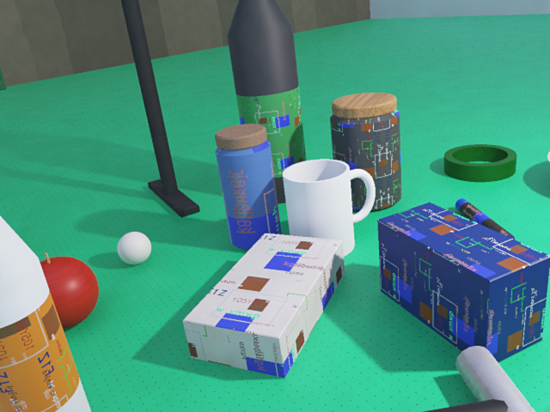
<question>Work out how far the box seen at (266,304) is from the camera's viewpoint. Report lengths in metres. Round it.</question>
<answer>0.43 m</answer>
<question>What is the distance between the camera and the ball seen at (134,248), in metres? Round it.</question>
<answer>0.59 m</answer>
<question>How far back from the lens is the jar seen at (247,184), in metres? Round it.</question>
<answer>0.57 m</answer>
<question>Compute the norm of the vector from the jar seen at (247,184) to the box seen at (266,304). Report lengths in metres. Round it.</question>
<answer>0.18 m</answer>
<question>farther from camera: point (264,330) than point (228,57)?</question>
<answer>Nope</answer>
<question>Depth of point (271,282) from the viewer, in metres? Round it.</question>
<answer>0.46 m</answer>
